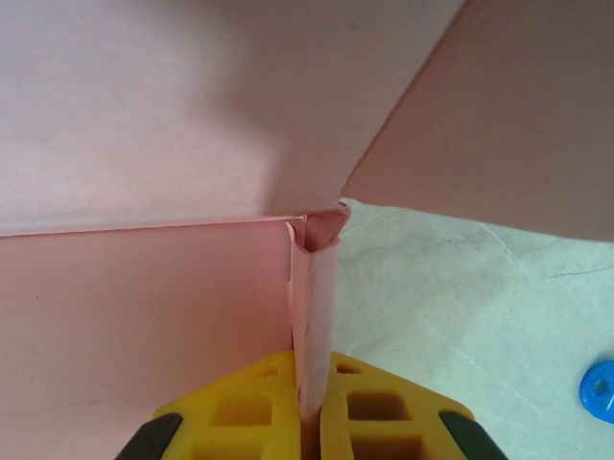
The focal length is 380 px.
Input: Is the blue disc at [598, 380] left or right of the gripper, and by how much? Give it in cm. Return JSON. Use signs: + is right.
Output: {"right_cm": 10.4}
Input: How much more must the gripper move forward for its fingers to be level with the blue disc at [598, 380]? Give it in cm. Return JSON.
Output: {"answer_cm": 2.9}
